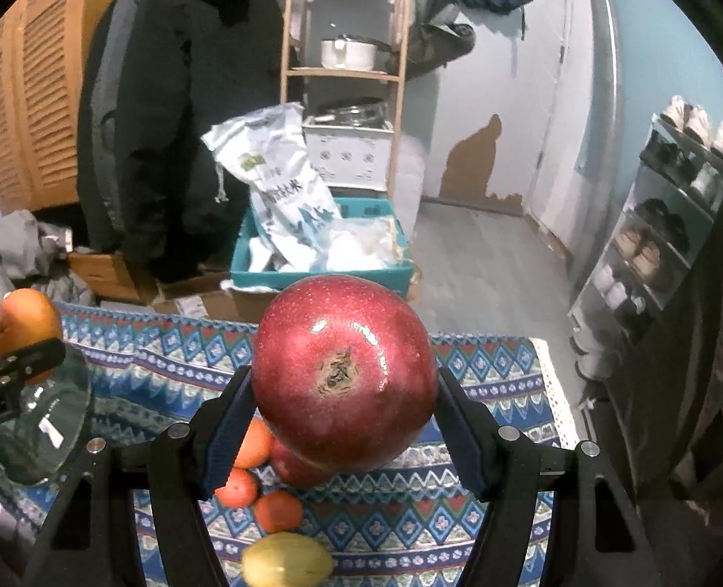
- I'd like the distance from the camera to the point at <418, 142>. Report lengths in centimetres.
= 99.3
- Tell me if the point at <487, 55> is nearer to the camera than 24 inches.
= no
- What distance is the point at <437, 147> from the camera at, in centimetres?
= 145.3
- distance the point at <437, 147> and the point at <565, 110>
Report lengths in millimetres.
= 804
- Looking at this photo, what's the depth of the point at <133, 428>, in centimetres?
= 26.0
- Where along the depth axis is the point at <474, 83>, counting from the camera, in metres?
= 1.192
